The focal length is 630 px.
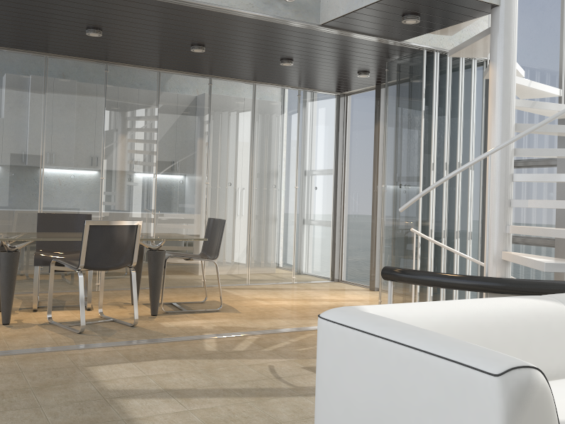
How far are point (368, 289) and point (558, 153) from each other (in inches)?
156

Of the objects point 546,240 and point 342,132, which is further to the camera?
point 342,132

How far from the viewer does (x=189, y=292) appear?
7.51 meters

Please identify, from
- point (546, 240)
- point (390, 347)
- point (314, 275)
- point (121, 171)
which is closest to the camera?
point (390, 347)

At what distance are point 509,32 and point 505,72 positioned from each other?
316 mm

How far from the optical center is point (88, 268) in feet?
17.0

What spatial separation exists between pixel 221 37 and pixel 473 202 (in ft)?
10.1

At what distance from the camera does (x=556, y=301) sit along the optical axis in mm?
3026

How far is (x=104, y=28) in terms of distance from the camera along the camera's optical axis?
5833 millimetres

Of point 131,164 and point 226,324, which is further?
point 131,164

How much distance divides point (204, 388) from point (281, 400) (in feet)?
1.62

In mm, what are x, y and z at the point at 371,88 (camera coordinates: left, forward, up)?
(-1204, 8496, 1672)

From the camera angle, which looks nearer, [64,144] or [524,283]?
[524,283]

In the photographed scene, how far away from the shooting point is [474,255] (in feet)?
22.0

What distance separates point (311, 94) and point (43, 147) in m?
3.66

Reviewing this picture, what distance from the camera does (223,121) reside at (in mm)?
8082

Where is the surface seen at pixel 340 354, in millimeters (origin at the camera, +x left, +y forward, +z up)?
(-212, 2339, -523)

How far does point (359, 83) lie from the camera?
8.18 meters

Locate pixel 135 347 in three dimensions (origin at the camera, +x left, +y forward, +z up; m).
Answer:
(1.10, 4.71, -1.01)

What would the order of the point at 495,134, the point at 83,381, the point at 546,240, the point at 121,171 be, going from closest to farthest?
the point at 83,381
the point at 495,134
the point at 546,240
the point at 121,171

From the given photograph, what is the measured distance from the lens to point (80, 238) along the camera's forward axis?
5501 mm

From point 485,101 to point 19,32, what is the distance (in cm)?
481

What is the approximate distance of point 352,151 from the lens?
29.2 feet
